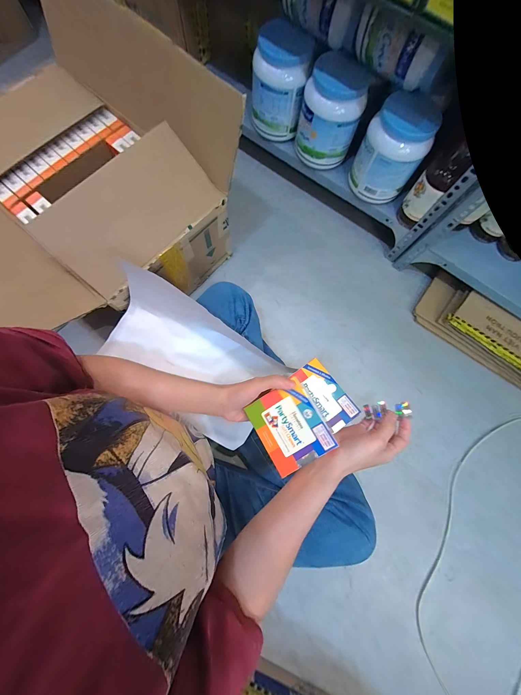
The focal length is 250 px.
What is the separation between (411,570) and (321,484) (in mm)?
507

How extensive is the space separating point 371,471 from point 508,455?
368 millimetres

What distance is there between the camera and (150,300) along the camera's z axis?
490 millimetres

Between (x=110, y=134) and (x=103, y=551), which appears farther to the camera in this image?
(x=110, y=134)

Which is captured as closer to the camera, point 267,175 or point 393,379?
point 393,379

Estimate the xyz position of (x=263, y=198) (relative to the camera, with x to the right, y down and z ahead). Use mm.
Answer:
(10, -472, 808)

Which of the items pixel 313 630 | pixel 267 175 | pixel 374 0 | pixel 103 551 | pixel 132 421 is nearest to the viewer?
pixel 103 551

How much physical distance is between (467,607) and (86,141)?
1.370 metres

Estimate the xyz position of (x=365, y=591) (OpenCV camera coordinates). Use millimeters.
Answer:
(241, 559, 582)

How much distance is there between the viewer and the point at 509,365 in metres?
0.661

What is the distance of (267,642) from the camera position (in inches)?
21.78

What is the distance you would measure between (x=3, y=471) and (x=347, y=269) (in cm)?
79.5

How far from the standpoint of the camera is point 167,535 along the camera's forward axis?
24.0 centimetres

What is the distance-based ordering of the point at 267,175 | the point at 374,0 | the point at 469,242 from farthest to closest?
the point at 267,175, the point at 469,242, the point at 374,0

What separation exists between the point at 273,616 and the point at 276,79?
4.002ft

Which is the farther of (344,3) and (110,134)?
(110,134)

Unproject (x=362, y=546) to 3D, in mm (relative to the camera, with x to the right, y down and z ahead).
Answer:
(163, 317, 406)

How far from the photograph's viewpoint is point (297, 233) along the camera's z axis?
769mm

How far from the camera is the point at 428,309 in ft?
2.386

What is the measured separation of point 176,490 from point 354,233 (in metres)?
0.822

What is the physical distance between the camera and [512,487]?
0.641 metres

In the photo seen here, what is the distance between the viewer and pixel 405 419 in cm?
37.0

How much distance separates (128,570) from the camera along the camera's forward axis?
0.673 ft
